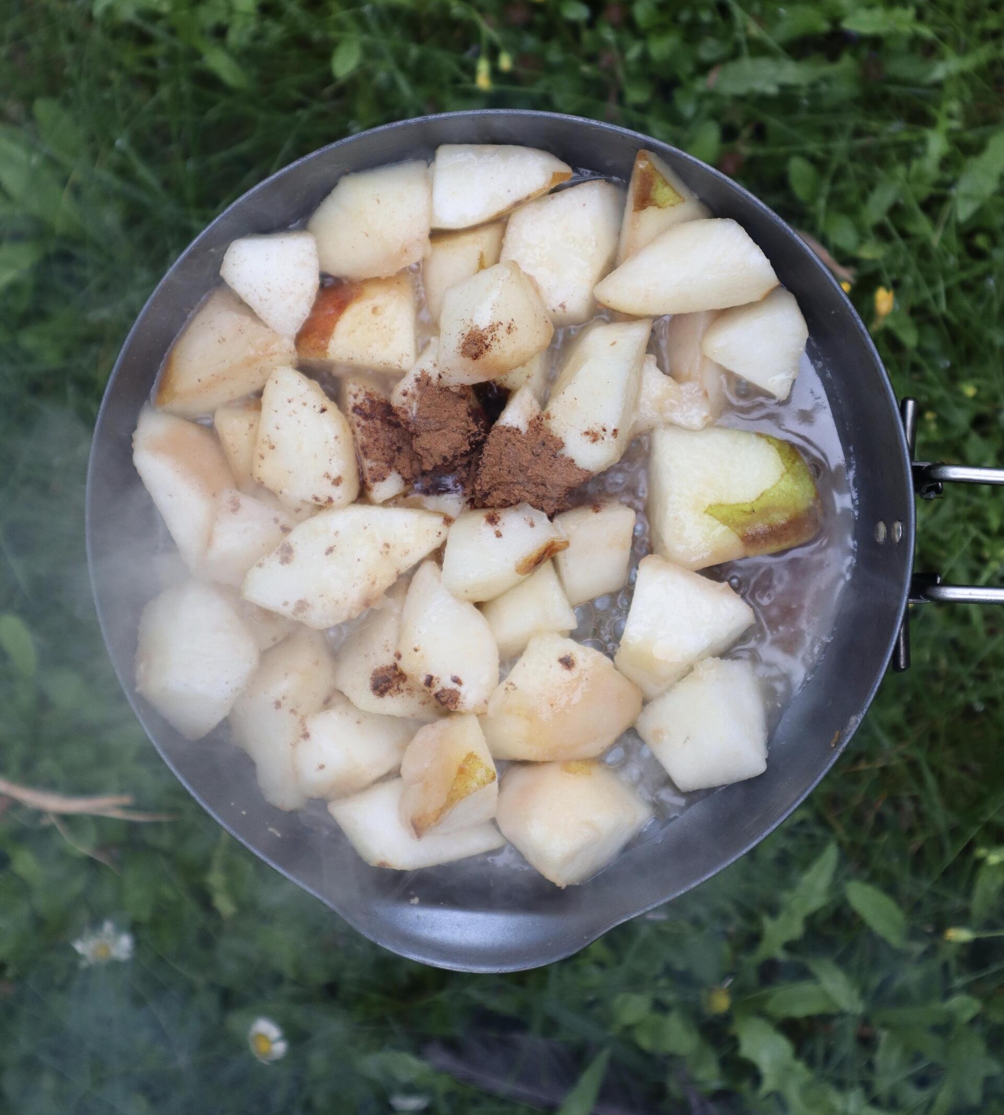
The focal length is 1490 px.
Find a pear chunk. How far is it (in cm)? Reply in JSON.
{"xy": [340, 561], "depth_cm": 32.2}
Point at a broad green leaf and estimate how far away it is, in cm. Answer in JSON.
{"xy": [878, 912], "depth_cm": 38.0}
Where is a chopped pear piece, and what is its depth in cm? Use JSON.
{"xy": [691, 271], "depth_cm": 32.3}
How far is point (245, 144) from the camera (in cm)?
39.1
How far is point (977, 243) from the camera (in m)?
0.400
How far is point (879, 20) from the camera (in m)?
0.378
